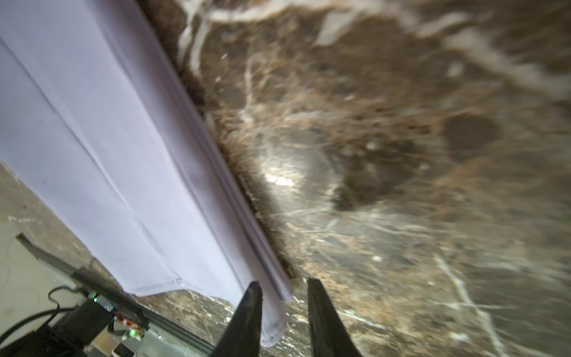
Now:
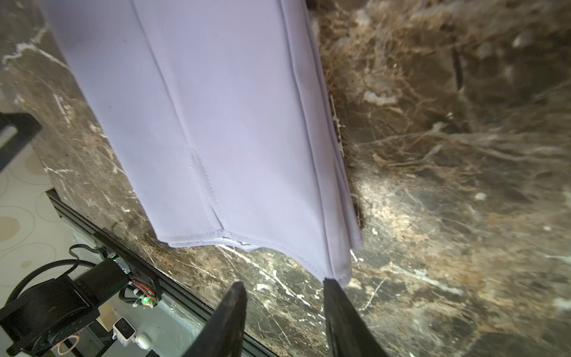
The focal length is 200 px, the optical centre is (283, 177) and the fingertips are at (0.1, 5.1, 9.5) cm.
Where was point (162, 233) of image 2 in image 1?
[126, 285]
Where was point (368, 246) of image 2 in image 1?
[305, 292]
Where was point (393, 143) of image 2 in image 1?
[300, 215]
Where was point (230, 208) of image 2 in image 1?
[179, 262]
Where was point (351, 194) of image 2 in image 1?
[276, 253]
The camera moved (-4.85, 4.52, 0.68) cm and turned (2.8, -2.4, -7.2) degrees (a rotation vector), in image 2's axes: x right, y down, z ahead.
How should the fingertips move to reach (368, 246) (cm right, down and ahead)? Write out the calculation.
In image 1: (305, 292)
Lens distortion: small
Without the rotation = (305, 292) rotated by (-2.8, 2.4, 7.2) degrees = (299, 308)
Parallax in x = 299 - 368 = -69 px
Pixels from centre = 299 - 283 = 16 px
Depth = (focal length * move right - pixels from centre * move ahead) / parallax = (200 * (-4.85) - 16 * 0.68) / (-69) = (-970 - 10.88) / (-69) = -980.88 / (-69) = 14.2 cm
Right of the camera: about 6.0 cm
Down from the camera: about 4.6 cm
Offset = (right, down, depth) - fingertips = (6.0, 4.6, 14.2) - (0.1, 5.1, 9.5) = (5.9, -0.5, 4.7) cm
Between the fingers? no
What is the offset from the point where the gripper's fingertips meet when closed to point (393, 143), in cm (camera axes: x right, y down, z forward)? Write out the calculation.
In image 1: (300, 215)
Lens distortion: small
Without the rotation = (300, 215) rotated by (-2.8, 2.4, 7.2) degrees = (303, 228)
Parallax in x = 303 - 393 = -90 px
Pixels from centre = 303 - 283 = 20 px
Depth = (focal length * move right - pixels from centre * move ahead) / parallax = (200 * (-4.85) - 20 * 0.68) / (-90) = (-970 - 13.6) / (-90) = -983.6 / (-90) = 10.9 cm
Right of the camera: about 6.0 cm
Down from the camera: about -1.7 cm
Offset = (right, down, depth) - fingertips = (6.0, -1.7, 10.9) - (0.1, 5.1, 9.5) = (5.9, -6.8, 1.4) cm
Between the fingers? no
